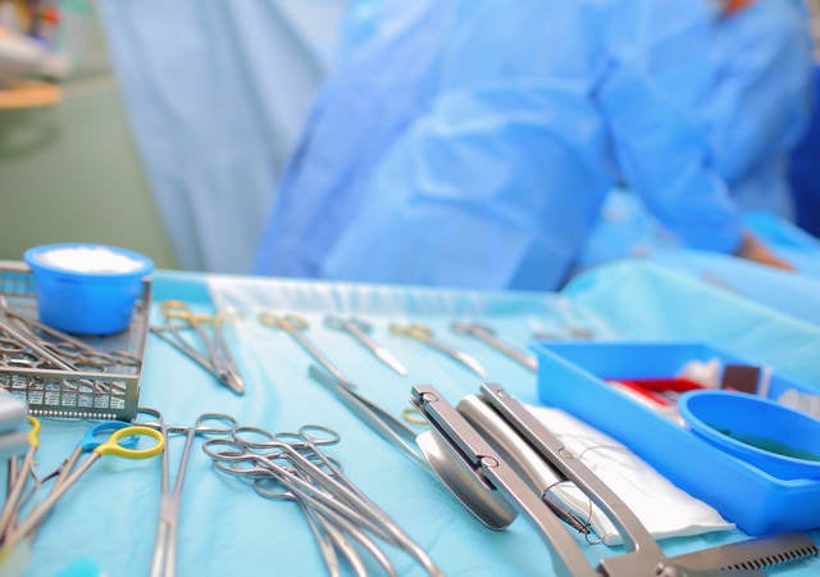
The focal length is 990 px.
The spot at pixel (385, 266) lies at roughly 151.2cm from the camera.
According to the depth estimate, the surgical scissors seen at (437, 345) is 103.9cm from the camera.
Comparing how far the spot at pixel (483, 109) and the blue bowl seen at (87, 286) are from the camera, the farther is the spot at pixel (483, 109).
